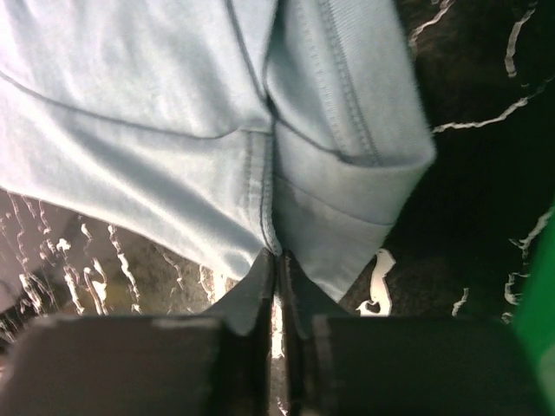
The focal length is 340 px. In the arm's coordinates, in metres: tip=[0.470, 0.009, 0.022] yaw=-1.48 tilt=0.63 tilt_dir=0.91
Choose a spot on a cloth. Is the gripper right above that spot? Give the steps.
Cloth: at (222, 129)
Going straight down, the gripper lands at: (276, 255)
Error right in the picture ≈ -0.026 m
Error up in the picture ≈ 0.052 m
Picture right, in the arm's axes = (cos(yaw), sin(yaw)) = (cos(-1.48), sin(-1.48)) = (0.091, -0.996)
Picture up, in the arm's axes = (-sin(yaw), cos(yaw)) = (0.996, 0.091)
Move = error right × picture right + error up × picture up = -0.026 × (0.091, -0.996) + 0.052 × (0.996, 0.091) = (0.049, 0.031) m
New position = tip + move = (0.470, 0.009) + (0.049, 0.031) = (0.519, 0.040) m
Distance to move = √(0.049² + 0.031²) = 0.058 m
Lined up (within 0.02 m)? 0.058 ≥ 0.02, so no
